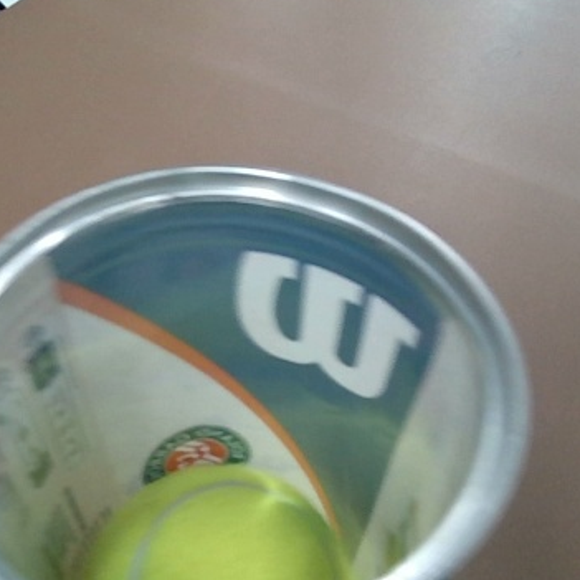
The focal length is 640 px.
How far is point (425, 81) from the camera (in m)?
0.533
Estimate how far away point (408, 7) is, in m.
0.620
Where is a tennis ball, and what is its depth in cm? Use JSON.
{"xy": [217, 549], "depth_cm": 16.9}
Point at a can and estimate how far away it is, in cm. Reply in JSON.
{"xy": [180, 318], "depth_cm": 16.2}
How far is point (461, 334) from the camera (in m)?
0.134
